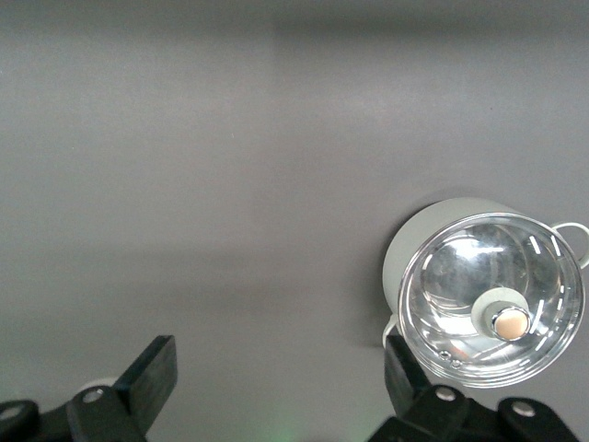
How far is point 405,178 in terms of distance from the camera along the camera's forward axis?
569 millimetres

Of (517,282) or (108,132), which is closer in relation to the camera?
(517,282)

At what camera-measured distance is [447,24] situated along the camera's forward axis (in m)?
0.52

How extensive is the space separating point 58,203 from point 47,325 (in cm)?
23.7

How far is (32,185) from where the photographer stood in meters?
0.61

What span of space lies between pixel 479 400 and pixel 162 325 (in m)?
0.59

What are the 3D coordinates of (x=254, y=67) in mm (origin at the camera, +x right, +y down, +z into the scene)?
(-66, -239, 549)

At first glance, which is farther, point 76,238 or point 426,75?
point 76,238

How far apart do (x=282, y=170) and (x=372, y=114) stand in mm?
166

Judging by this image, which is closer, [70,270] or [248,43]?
[248,43]

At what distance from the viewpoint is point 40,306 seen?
65.1 cm

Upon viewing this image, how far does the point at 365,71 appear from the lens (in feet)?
1.77

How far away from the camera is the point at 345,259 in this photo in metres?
0.60

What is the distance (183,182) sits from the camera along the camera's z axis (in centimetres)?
59.0

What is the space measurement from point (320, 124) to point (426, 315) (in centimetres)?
33.9

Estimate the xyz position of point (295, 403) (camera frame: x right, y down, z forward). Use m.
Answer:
(-0.002, 0.339, 0.662)

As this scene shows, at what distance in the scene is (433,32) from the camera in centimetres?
52.4

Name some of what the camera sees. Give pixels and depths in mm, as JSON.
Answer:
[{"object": "stockpot", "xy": [489, 296], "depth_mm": 433}]
